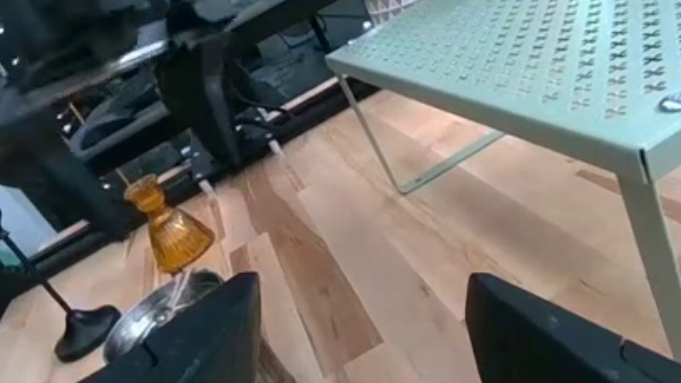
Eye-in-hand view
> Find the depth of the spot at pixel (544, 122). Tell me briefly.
About 7.7 inches.
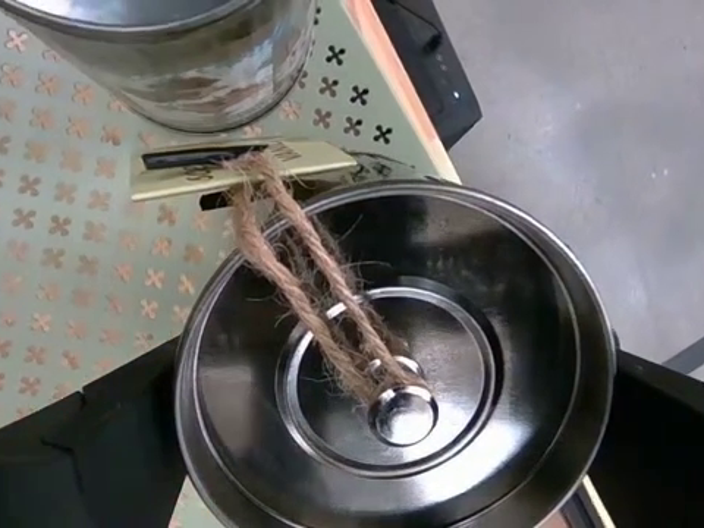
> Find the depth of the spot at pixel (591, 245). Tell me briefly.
About 50.4 inches.
